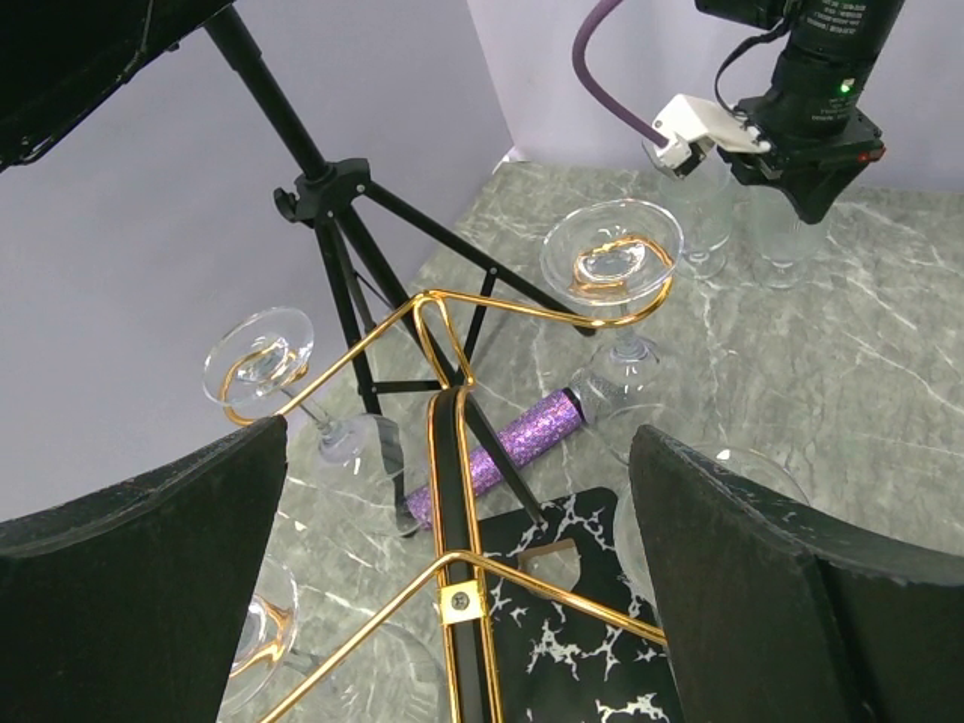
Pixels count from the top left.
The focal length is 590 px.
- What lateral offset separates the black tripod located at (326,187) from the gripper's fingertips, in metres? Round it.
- 0.11 metres to the left
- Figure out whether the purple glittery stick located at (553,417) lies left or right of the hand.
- right
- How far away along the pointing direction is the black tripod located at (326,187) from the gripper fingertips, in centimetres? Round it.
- 29 centimetres
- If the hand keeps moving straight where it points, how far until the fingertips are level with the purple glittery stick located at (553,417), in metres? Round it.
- 0.23 metres
